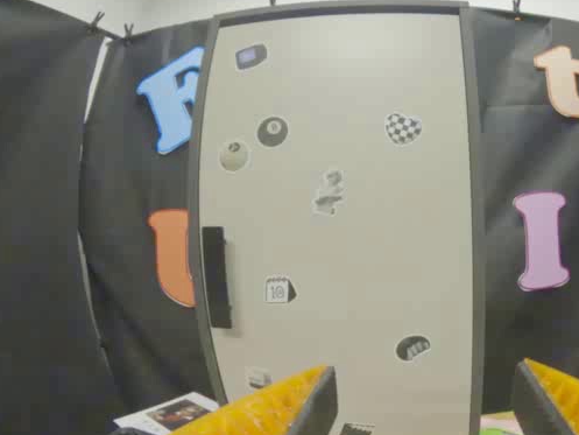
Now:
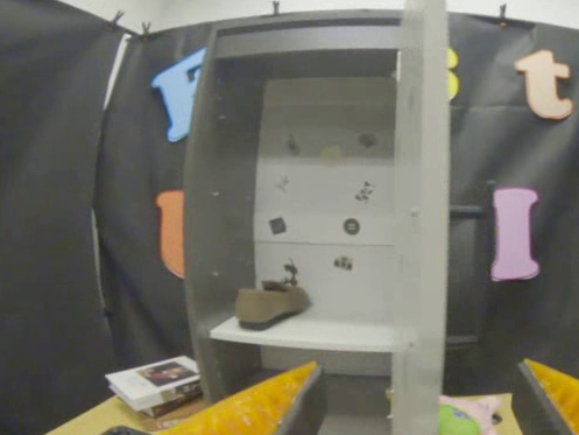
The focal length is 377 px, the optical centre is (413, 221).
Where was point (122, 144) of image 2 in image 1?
[117, 159]
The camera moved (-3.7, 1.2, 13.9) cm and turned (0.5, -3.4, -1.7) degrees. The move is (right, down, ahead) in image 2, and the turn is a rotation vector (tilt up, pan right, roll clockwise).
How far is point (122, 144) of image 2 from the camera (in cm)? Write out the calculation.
In image 1: (117, 159)
Lens distortion: too large to triangulate
Depth by eye ≈ 83.8 cm
